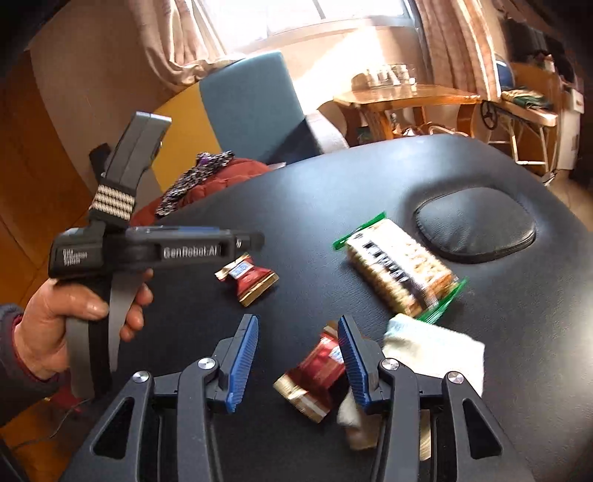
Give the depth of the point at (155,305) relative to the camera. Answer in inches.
Roughly 10.0 in.
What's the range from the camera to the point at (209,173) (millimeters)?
Somewhere near 644 mm.
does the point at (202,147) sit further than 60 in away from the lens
no
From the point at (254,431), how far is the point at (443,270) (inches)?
I'd say 6.7 in.
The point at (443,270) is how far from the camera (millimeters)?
137 mm or so.
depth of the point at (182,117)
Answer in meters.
The point at (182,117) sits about 0.776 m away.
